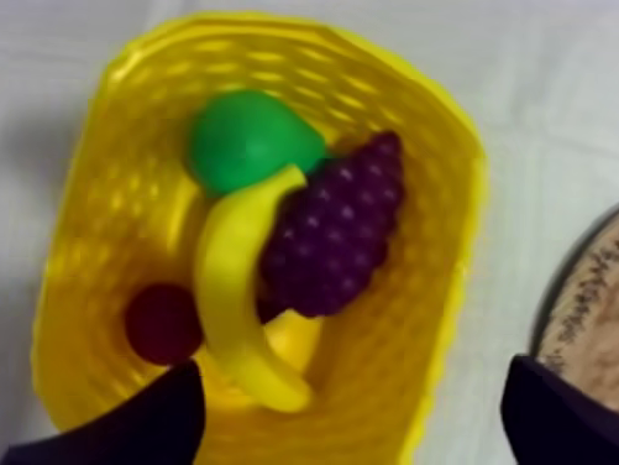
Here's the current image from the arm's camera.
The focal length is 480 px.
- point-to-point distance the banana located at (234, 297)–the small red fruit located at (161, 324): 50 mm.
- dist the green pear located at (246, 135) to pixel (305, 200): 45 mm.
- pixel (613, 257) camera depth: 307 mm.
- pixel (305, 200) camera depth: 246 mm.
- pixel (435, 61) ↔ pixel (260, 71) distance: 140 mm.
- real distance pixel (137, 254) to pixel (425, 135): 175 mm.
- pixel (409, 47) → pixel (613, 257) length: 219 mm.
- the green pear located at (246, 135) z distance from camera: 239 mm.
